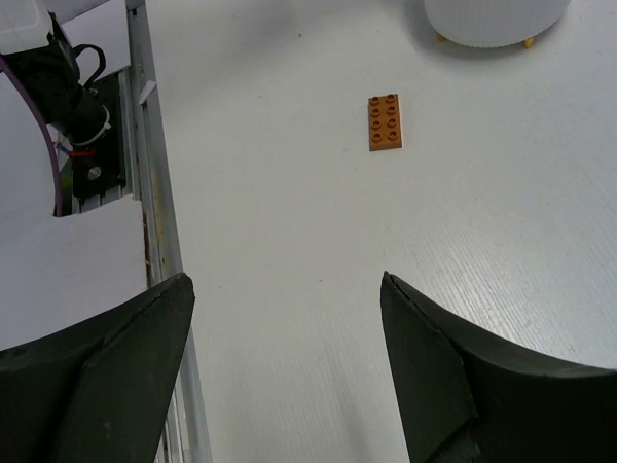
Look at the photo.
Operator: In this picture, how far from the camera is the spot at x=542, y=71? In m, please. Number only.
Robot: 0.405
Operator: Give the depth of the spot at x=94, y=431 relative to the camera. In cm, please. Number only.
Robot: 7.8
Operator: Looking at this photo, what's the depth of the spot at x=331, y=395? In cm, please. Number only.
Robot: 32.8
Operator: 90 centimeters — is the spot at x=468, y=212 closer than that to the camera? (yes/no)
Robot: yes
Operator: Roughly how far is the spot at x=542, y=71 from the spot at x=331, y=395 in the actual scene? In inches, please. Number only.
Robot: 14.7
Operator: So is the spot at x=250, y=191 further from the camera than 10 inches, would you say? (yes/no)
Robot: yes
